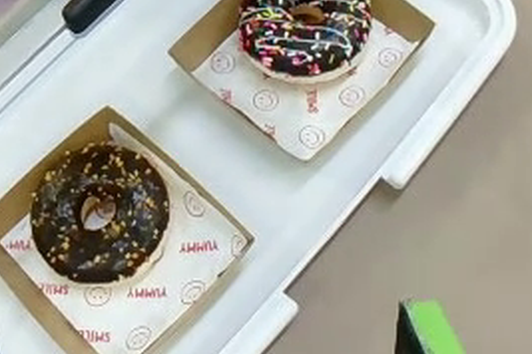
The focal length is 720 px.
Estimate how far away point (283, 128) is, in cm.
47.9
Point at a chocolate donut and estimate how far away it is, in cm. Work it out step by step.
Position in the image: (106, 174)
Endpoints: (99, 144), (99, 283)
Apparent span = 283 - 144 = 139 px
True span ~ 9.3 cm
Distance = focal length * true span / apparent span = 720 * 9.3 / 139 = 48.2 cm
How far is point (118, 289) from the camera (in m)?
0.45
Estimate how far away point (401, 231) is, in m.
0.45
